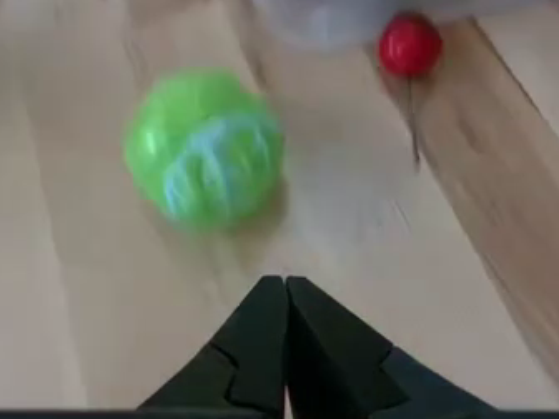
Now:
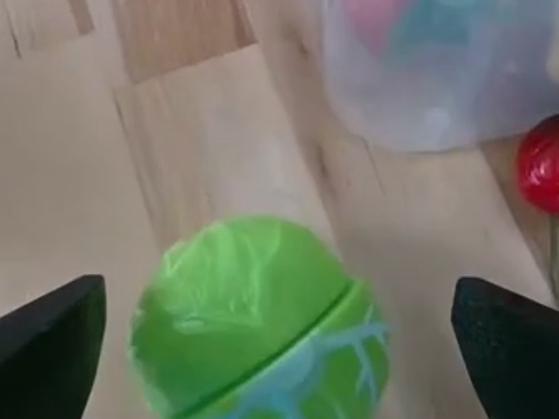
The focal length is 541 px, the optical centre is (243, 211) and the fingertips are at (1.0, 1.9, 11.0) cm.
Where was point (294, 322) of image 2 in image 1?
[214, 108]
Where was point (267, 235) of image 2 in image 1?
[205, 78]
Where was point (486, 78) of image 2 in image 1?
out of view
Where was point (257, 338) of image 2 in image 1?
[195, 112]
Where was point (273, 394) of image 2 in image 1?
[203, 142]
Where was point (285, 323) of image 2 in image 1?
[209, 108]
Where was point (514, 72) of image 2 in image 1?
out of view
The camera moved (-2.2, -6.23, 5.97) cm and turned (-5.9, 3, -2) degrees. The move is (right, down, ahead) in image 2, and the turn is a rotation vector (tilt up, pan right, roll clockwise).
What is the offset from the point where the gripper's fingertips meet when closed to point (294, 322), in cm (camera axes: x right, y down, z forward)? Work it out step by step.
Same point in image 1: (214, 108)
Lens distortion: small
Without the rotation = (214, 108) rotated by (5.9, -3, 2) degrees = (189, 47)
Parallax in y = 47 - 322 = -275 px
Pixels from centre = 47 - 211 = -164 px
Depth = (focal length * move down - pixels from centre * move ahead) / parallax = (541 * (-6.23) - (-164) * 5.97) / (-275) = (-3370.43 - (-979.08)) / (-275) = -2391.35 / (-275) = 8.7 cm
Right of the camera = (x - centre x) * depth / focal length = (294 - 243) * 8.7 / 541 = 0.8 cm
Down from the camera = (y - centre y) * depth / focal length = (322 - 211) * 8.7 / 541 = 1.8 cm
Offset = (right, down, depth) - fingertips = (0.8, 1.8, 8.7) - (1.0, 1.9, 11.0) = (-0.2, -0.1, -2.3) cm
Between the fingers? yes
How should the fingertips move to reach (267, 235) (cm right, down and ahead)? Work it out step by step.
Same point in image 1: (205, 78)
Lens distortion: small
Without the rotation = (205, 78) rotated by (5.9, -3, 2) degrees = (181, 15)
Parallax in y = 15 - 235 = -220 px
Pixels from centre = 15 - 211 = -196 px
Depth = (focal length * move down - pixels from centre * move ahead) / parallax = (541 * (-6.23) - (-196) * 5.97) / (-220) = (-3370.43 - (-1170.12)) / (-220) = -2200.31 / (-220) = 10.0 cm
Right of the camera = (x - centre x) * depth / focal length = (267 - 243) * 10.0 / 541 = 0.4 cm
Down from the camera = (y - centre y) * depth / focal length = (235 - 211) * 10.0 / 541 = 0.4 cm
Offset = (right, down, depth) - fingertips = (0.4, 0.4, 10.0) - (1.0, 1.9, 11.0) = (-0.6, -1.5, -1.0) cm
Between the fingers? maybe
